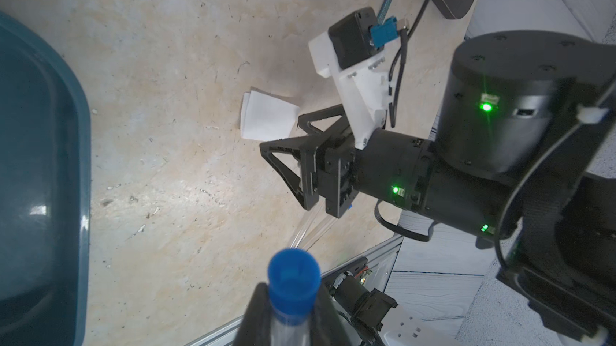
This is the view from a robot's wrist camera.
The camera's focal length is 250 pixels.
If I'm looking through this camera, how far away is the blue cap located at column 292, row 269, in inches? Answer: The blue cap located at column 292, row 269 sits about 3.0 in away.
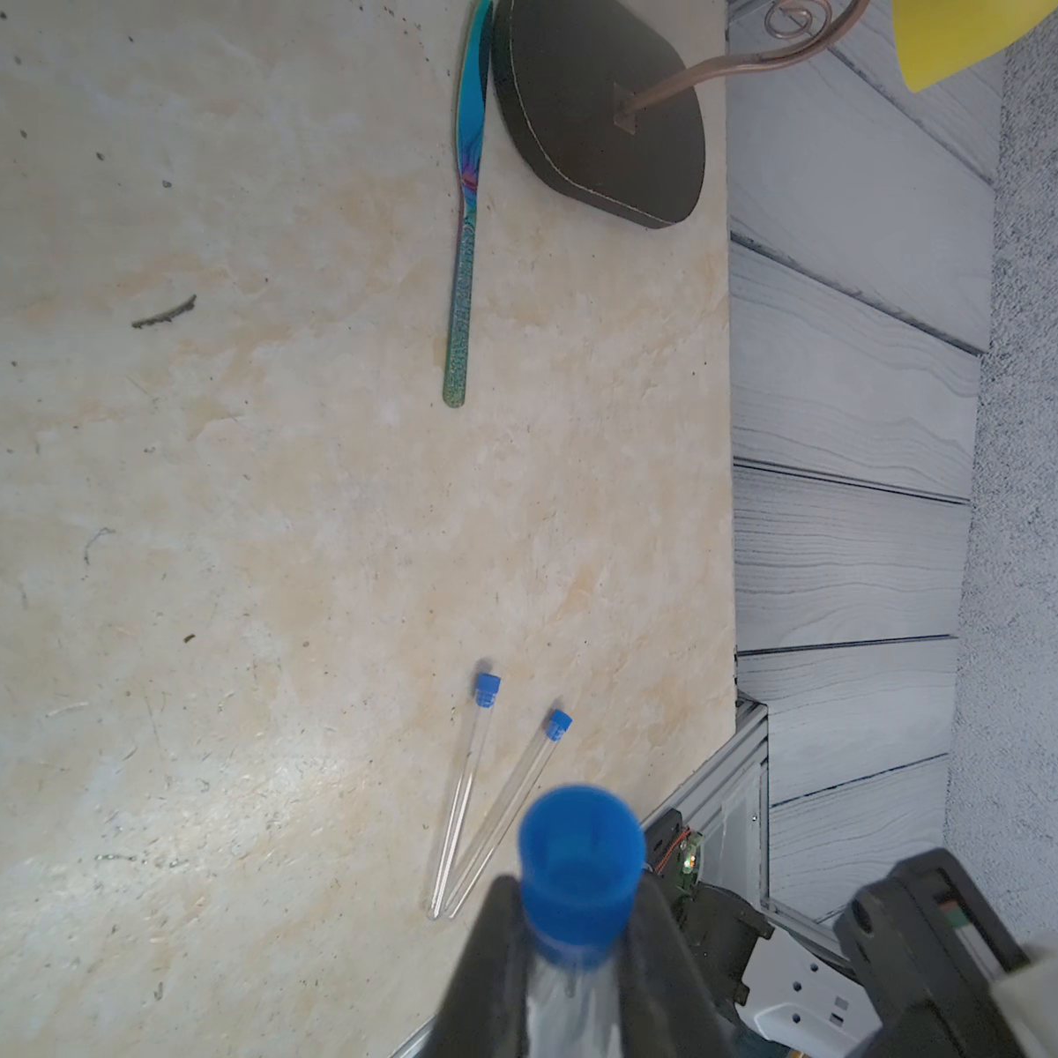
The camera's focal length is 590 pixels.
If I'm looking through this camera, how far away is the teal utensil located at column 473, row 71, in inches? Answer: The teal utensil located at column 473, row 71 sits about 14.0 in away.
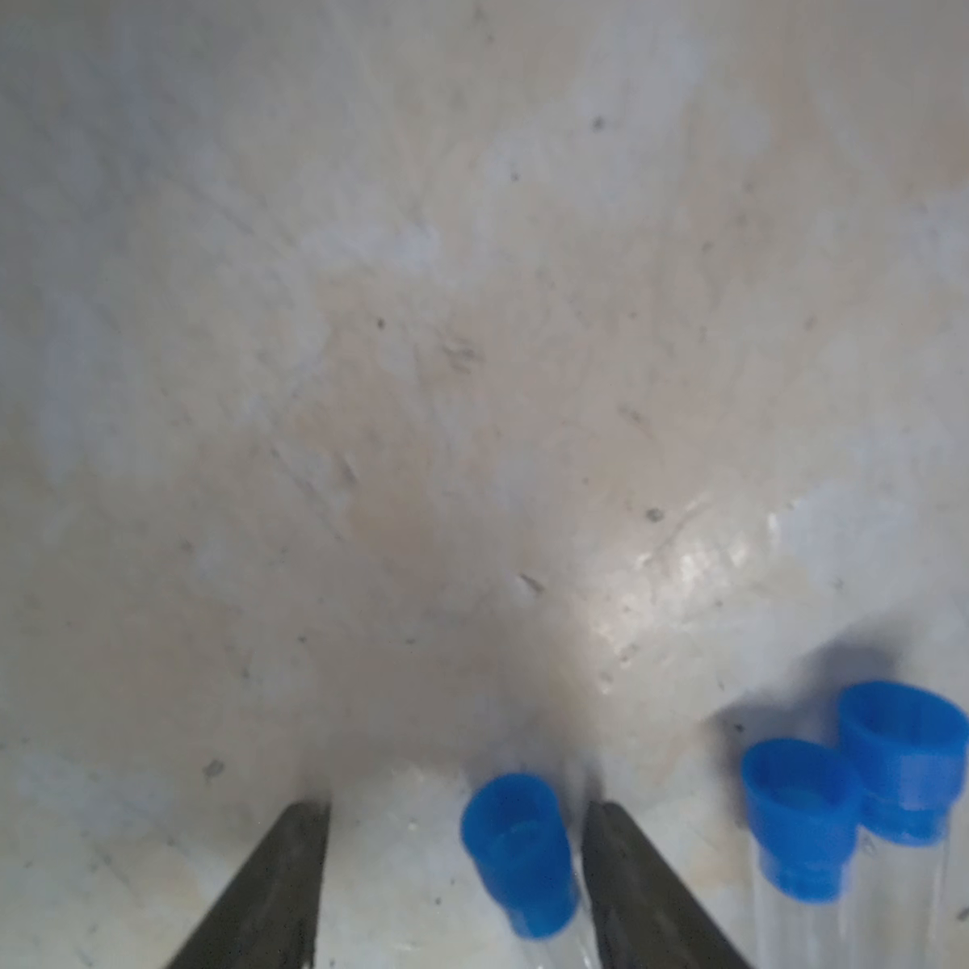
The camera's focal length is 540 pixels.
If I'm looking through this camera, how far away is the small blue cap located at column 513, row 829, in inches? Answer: The small blue cap located at column 513, row 829 sits about 3.2 in away.
